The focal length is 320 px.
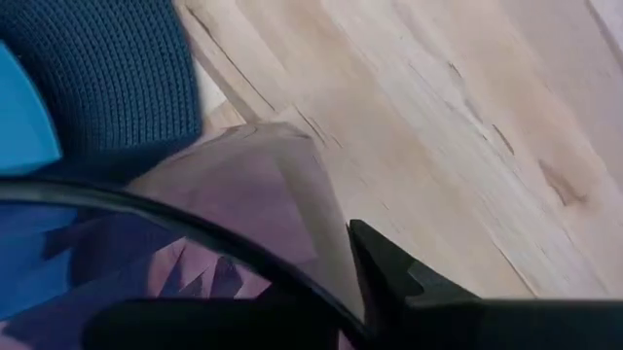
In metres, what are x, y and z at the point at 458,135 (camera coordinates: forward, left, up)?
(0.215, -0.099, 0.028)

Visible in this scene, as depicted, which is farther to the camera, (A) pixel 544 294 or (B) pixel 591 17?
(A) pixel 544 294

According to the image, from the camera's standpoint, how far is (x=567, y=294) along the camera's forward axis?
22.9cm

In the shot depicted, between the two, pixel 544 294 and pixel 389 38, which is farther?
pixel 544 294

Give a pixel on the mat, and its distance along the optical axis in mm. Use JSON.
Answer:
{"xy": [118, 79], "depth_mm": 218}

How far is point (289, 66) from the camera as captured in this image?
21.3 cm

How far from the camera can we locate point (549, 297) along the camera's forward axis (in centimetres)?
23.0

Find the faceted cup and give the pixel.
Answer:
[195, 242]

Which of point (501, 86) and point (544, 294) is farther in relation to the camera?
point (544, 294)

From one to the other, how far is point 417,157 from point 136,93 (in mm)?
201

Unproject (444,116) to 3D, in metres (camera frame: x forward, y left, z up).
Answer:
(0.213, -0.089, 0.041)

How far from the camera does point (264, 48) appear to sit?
212 millimetres

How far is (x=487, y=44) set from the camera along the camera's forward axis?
0.204m

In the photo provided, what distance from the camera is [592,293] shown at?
228mm

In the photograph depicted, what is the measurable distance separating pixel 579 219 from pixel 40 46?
0.397 m

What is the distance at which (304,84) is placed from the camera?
215 millimetres

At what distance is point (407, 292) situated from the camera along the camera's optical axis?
0.060 metres

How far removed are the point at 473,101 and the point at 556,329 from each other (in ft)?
0.671

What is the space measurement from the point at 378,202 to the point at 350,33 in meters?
0.117
